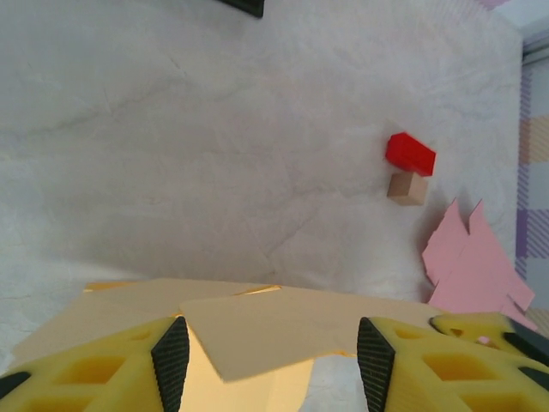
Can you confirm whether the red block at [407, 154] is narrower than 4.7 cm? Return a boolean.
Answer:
true
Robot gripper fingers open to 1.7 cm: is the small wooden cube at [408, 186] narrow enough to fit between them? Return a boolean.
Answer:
false
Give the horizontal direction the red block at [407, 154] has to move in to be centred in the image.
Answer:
left
